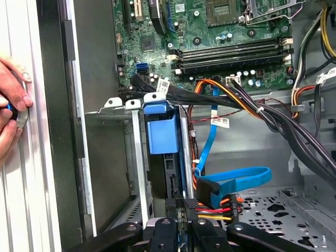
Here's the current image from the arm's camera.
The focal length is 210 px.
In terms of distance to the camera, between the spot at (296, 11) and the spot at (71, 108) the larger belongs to the spot at (296, 11).
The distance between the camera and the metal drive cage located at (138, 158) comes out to 6.7 inches.
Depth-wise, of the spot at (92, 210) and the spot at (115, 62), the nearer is the spot at (92, 210).
